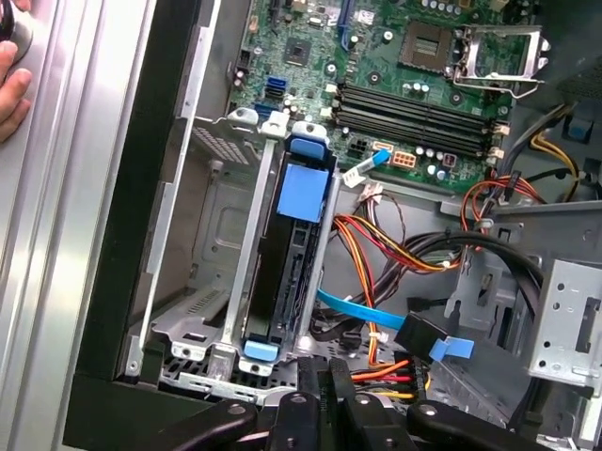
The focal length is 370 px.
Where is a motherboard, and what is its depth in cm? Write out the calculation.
Pixel: (360, 68)
Endpoints: (240, 54), (512, 99)
Span in the image = sqrt((512 - 240)^2 + (99 - 54)^2) = 276 px
Real span: about 24.2 cm
Depth = focal length * real span / span in the image = 370 * 24.2 / 276 = 32.4 cm
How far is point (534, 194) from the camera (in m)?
0.287
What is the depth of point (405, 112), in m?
0.322
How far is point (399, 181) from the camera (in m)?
0.338
